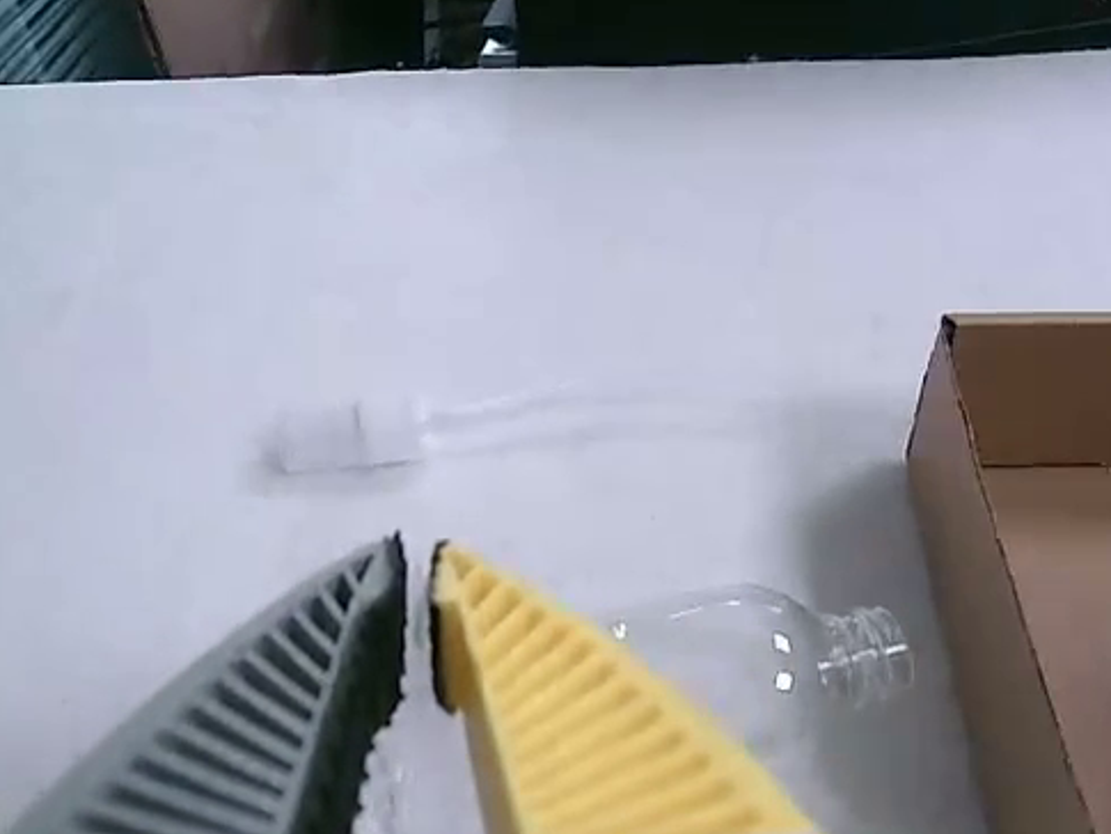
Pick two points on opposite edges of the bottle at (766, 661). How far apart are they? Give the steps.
Actual span: about 3.5 cm
Endpoints: (745, 586), (789, 742)
Span in the image = sqrt((789 - 745)^2 + (742 - 586)^2) = 162 px
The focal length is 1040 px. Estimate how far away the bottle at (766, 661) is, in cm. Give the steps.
Distance = focal length * actual span / span in the image = 1040 * 3.5 / 162 = 22.5 cm
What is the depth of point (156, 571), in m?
0.251
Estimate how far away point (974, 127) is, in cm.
34.9
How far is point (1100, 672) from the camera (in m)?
0.225
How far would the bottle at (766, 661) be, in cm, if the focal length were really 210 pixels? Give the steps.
Distance = focal length * actual span / span in the image = 210 * 3.5 / 162 = 4.5 cm
